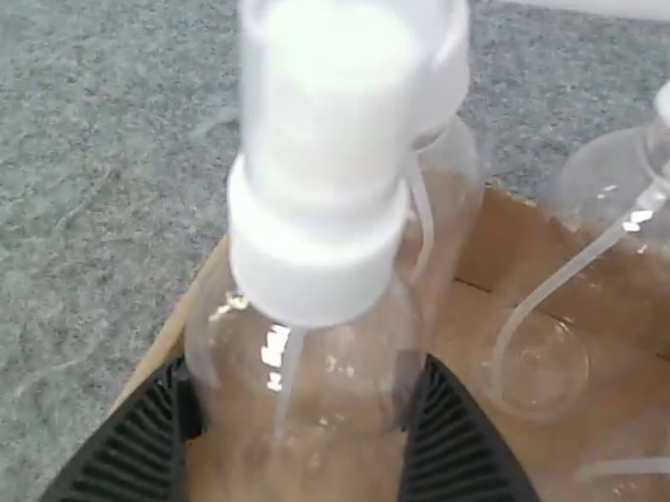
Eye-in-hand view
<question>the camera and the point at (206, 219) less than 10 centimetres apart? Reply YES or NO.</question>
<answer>NO</answer>
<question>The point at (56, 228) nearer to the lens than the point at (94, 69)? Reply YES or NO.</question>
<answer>YES</answer>
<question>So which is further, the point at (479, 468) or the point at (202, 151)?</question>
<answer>The point at (202, 151)</answer>
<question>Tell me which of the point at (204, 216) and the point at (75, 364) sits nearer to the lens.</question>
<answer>The point at (75, 364)</answer>
